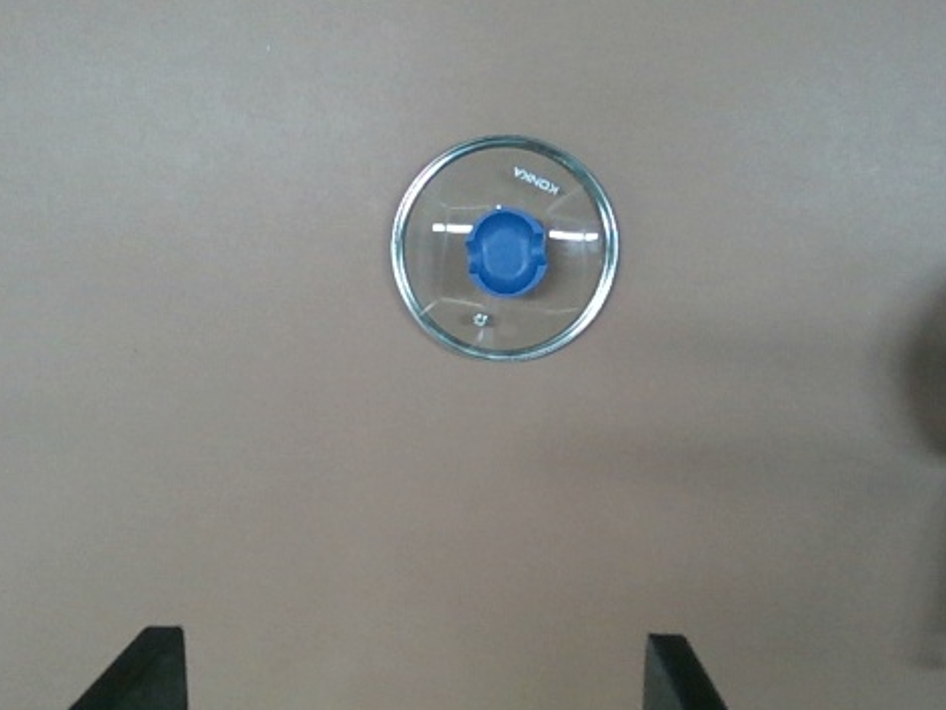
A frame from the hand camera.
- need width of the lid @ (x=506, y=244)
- 17.2 centimeters
